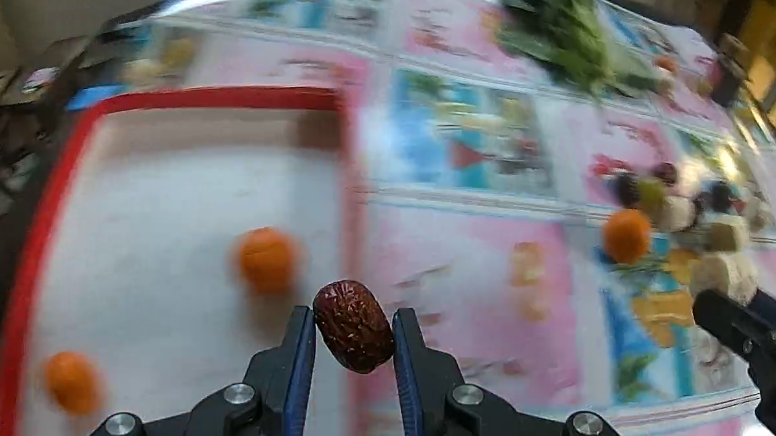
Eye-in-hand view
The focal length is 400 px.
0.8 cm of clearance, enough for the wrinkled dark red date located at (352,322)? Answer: no
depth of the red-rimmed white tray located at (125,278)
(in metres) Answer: 0.204 m from the camera.
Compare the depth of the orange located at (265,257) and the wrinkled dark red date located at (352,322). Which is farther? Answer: The orange, it's more distant.
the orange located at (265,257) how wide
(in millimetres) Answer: I'd estimate 29 mm.
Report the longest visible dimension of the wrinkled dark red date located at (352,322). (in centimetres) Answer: Probably 2.8 cm.
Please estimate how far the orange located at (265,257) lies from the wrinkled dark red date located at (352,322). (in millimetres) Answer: 87 mm
